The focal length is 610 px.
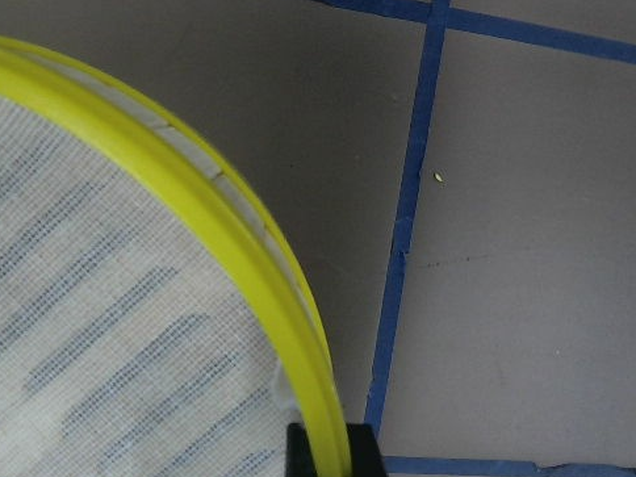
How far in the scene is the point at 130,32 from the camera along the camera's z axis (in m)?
0.272

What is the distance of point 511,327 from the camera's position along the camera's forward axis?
0.341m

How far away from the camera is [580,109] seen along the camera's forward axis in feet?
1.073

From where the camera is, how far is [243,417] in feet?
0.524

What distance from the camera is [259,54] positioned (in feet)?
0.940

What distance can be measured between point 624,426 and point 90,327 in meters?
0.331

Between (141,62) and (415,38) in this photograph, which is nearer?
(141,62)

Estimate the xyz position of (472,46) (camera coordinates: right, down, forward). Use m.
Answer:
(0.076, -0.095, 0.309)

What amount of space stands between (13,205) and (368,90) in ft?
0.638

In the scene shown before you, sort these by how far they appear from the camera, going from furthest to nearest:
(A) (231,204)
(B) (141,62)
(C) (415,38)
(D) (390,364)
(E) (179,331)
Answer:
(D) (390,364) > (C) (415,38) > (B) (141,62) > (E) (179,331) > (A) (231,204)

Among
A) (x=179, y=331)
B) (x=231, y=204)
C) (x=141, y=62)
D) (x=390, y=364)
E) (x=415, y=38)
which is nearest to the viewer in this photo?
(x=231, y=204)

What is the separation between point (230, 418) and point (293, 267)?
0.045 metres

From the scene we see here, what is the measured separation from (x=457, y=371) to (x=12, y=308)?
24.7cm

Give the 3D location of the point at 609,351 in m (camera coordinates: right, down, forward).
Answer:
(0.165, 0.064, 0.357)

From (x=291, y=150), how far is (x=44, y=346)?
16.8 cm

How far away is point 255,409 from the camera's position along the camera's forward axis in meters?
0.159

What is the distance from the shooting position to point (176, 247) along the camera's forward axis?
14.9 centimetres

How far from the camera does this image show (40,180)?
0.145 meters

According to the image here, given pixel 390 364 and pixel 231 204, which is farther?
pixel 390 364

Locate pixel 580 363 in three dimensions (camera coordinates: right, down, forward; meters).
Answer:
(0.148, 0.071, 0.354)

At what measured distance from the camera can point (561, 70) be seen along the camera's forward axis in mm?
321

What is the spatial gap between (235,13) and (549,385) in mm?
261

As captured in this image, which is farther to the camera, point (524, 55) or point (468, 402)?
point (468, 402)
